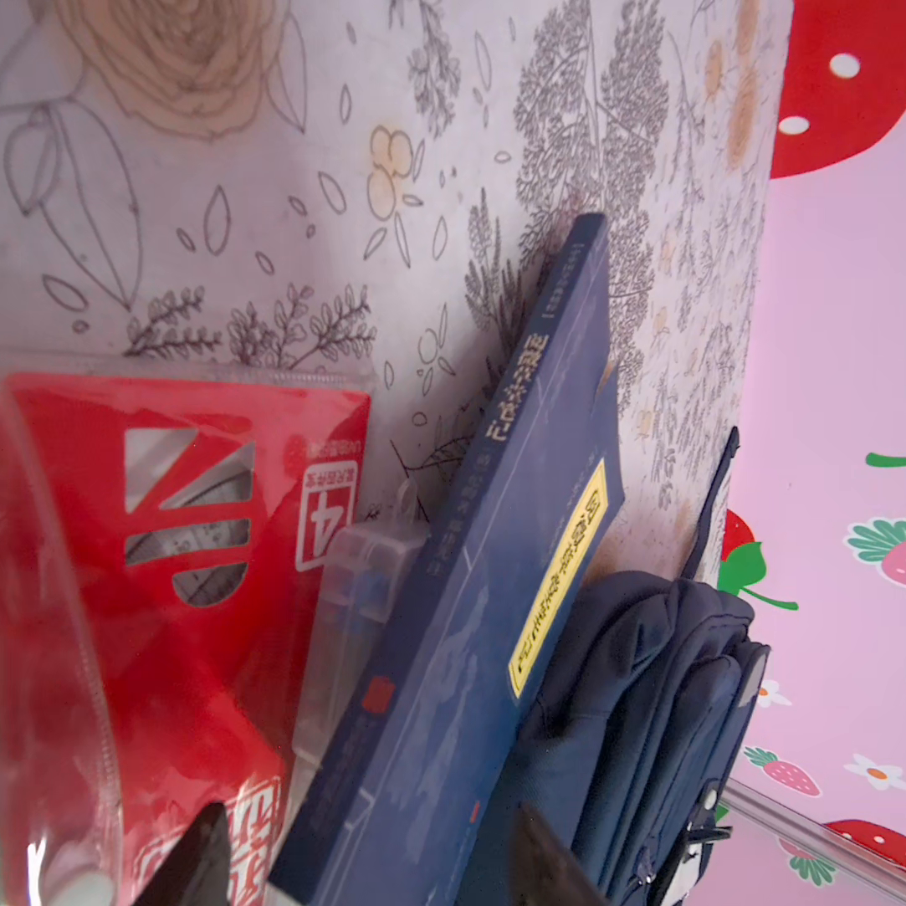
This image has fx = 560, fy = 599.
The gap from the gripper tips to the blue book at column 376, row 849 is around 0.02 meters.
